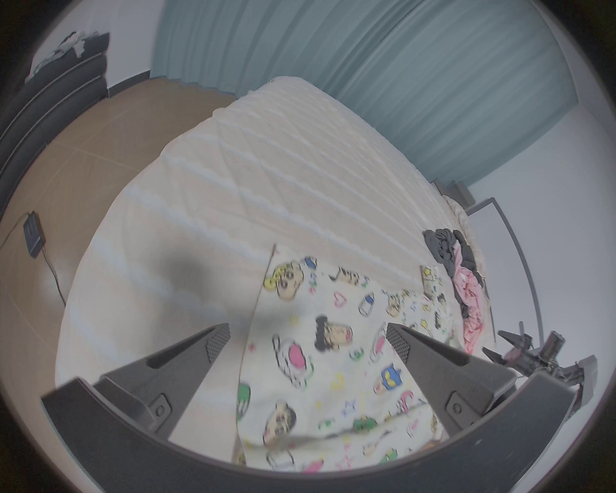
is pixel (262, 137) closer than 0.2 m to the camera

No

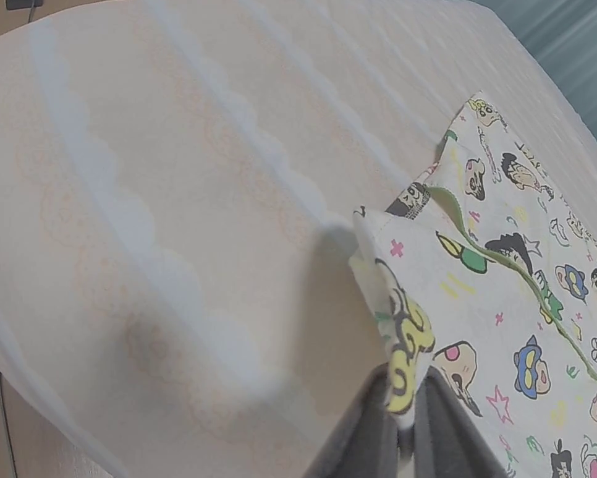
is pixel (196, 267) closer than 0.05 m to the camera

No

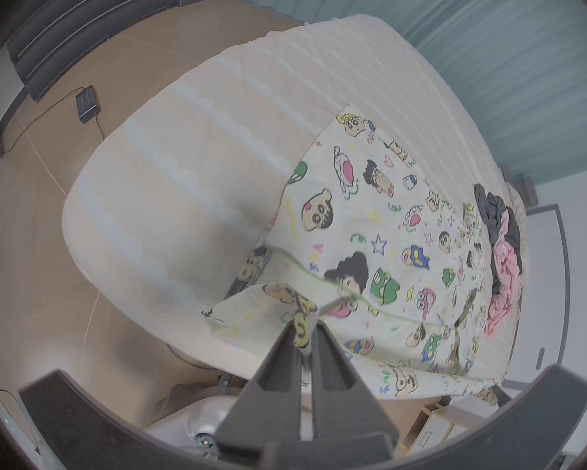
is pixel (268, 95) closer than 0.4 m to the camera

Yes

